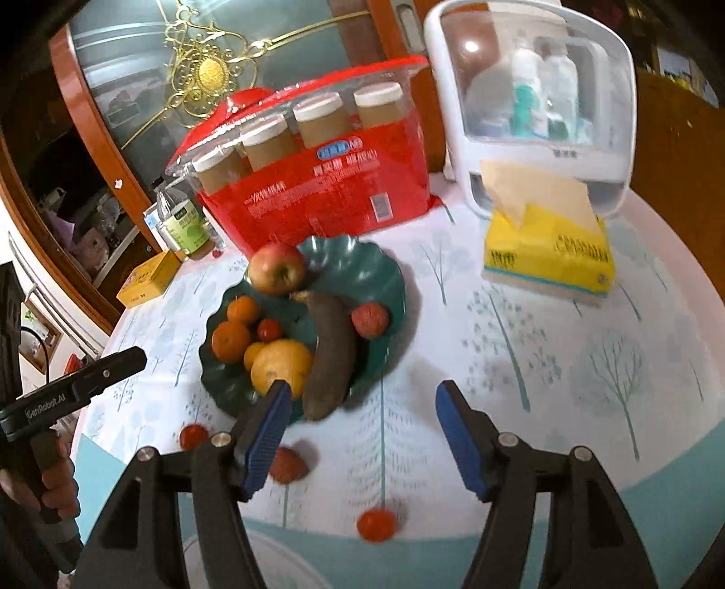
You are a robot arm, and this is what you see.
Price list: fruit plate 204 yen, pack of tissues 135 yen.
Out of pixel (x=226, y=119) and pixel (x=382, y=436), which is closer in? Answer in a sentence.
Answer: The nearer one is pixel (x=382, y=436).
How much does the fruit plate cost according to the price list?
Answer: 204 yen
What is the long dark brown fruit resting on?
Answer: It is resting on the dark green plate.
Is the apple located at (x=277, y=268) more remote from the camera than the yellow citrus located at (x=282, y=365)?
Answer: yep
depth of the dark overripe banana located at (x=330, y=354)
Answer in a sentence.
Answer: That's 214 millimetres.
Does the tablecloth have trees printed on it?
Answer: Yes, it does
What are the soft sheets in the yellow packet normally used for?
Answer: Wiping hands, faces or spills
